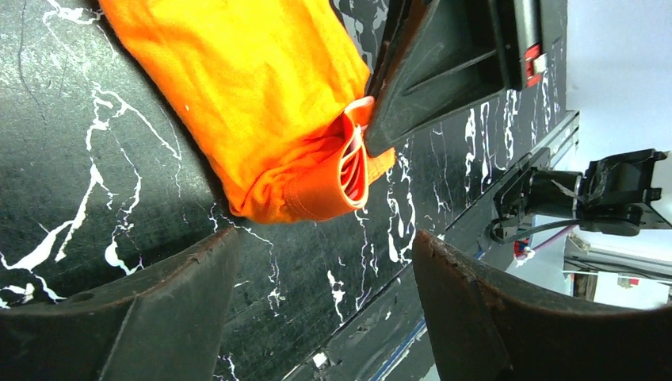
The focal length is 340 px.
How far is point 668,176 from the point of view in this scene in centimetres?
34.6

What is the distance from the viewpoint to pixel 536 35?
16.0cm

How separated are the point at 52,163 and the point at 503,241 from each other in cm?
43.7

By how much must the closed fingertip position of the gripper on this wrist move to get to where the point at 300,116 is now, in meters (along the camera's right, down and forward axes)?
(-0.011, -0.054, 0.010)

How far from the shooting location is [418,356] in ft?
1.039

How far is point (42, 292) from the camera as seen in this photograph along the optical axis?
0.122 meters

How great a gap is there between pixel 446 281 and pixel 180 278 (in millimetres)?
78

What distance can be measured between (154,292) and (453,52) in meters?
0.170

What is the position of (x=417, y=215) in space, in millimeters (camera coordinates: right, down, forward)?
(74, 18, 292)

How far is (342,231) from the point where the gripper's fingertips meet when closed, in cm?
8.1

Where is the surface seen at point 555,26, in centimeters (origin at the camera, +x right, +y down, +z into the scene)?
(10.7, -7.9, 16.0)

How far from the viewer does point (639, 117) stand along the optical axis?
58.4 cm

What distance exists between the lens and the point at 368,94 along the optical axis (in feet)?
0.609

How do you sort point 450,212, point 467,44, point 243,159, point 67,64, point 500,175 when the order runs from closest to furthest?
1. point 67,64
2. point 243,159
3. point 467,44
4. point 450,212
5. point 500,175

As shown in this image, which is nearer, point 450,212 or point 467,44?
point 467,44

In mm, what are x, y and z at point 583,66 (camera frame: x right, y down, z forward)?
(454, -227, 604)

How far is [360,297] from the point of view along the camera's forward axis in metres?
0.249

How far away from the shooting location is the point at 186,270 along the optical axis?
3.77 inches

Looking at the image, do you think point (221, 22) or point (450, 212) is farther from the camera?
point (450, 212)

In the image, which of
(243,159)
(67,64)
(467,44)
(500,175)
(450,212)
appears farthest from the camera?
(500,175)

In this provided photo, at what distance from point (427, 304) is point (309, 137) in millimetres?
91

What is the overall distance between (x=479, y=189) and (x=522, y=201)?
11.1cm

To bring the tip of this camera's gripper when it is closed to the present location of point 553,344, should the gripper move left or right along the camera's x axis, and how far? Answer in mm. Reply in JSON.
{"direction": "right", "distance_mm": 39}

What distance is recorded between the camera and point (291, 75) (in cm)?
15.7

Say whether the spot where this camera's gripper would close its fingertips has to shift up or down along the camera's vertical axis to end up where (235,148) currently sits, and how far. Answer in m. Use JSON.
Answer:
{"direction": "up", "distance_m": 0.038}

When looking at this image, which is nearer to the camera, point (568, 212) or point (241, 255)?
point (241, 255)

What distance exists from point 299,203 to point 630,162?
1.364ft
